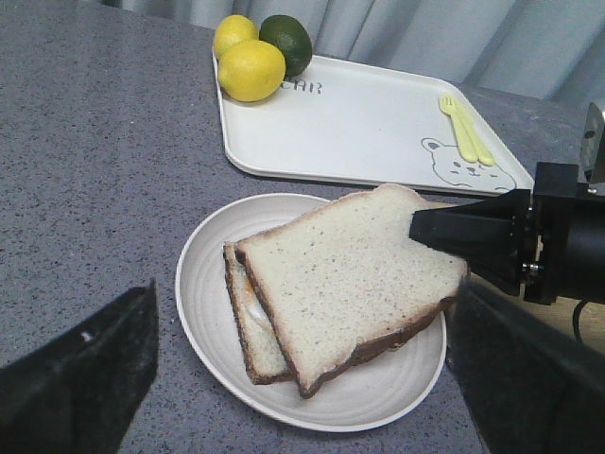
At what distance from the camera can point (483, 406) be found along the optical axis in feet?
0.30

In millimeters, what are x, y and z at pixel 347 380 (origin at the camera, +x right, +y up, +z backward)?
(29, -116, -309)

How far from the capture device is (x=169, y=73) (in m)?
0.54

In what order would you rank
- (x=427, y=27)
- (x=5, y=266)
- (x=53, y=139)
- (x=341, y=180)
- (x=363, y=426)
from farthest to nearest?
(x=427, y=27) → (x=341, y=180) → (x=53, y=139) → (x=5, y=266) → (x=363, y=426)

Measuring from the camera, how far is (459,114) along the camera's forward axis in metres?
0.67

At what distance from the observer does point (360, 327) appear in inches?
11.48

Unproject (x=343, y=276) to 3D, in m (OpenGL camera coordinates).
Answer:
(0.027, -0.047, -0.311)

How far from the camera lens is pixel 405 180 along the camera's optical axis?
1.694ft

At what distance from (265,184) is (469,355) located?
1.163 feet

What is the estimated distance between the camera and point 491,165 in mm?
592

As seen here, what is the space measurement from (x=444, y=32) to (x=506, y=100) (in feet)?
0.50

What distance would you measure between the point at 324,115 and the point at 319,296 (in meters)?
0.32

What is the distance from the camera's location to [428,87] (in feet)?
2.35

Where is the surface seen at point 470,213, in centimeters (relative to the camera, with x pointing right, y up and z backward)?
(10.9, -0.5, -30.5)

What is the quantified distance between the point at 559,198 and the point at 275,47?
406mm

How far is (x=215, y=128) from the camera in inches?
19.01

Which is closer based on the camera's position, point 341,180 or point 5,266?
point 5,266

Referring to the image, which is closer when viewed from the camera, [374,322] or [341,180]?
[374,322]

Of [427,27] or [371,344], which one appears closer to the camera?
[371,344]

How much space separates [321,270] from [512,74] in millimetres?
687

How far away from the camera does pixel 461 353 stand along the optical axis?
0.10 m

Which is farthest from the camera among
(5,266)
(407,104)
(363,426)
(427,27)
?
(427,27)
